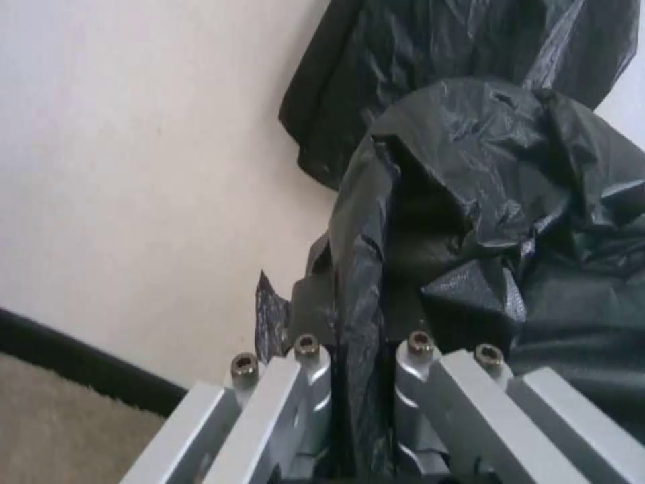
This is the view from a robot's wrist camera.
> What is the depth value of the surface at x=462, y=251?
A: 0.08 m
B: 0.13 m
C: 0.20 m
B
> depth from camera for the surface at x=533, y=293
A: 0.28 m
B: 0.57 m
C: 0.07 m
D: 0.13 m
D
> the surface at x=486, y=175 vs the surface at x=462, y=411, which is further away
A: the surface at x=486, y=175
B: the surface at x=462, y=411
A
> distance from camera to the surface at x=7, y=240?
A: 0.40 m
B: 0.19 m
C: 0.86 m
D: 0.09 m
A
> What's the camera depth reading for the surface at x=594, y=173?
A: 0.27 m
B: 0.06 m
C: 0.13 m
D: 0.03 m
C
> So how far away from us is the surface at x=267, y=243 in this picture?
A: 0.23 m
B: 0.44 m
B
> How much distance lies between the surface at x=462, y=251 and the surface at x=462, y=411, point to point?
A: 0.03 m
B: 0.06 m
B
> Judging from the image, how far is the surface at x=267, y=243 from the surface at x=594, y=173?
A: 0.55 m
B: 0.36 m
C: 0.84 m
B
